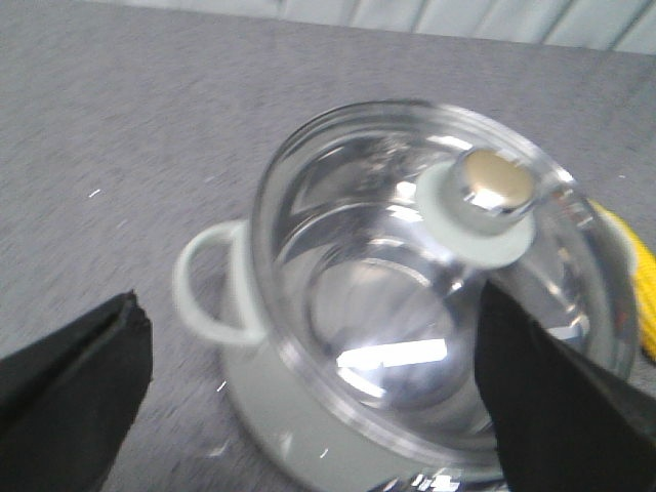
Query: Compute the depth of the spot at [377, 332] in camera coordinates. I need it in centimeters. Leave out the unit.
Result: 39.4
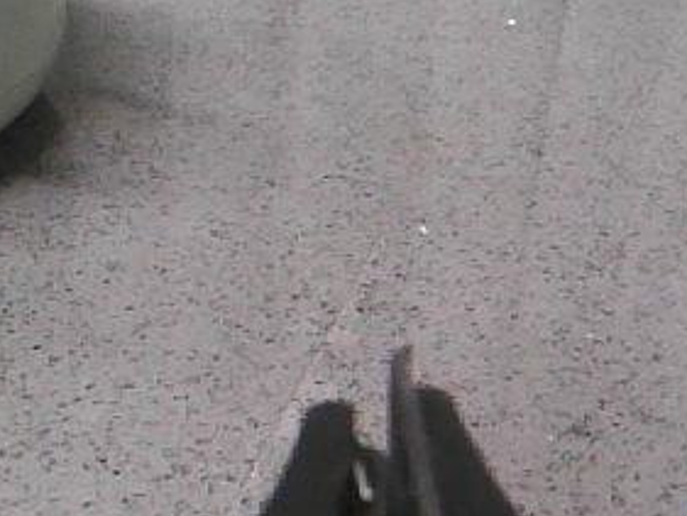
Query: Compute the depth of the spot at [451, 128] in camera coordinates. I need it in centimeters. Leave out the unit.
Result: 50.6
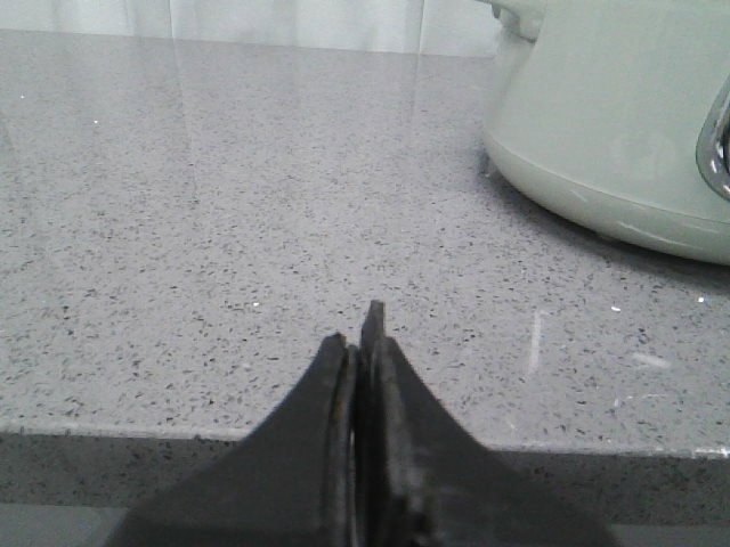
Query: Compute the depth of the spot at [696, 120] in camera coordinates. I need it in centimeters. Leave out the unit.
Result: 23.7
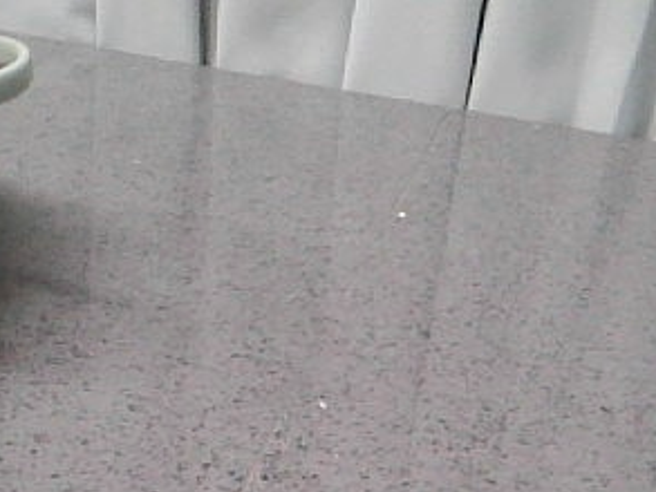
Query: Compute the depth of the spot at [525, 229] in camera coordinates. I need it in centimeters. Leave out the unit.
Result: 62.0
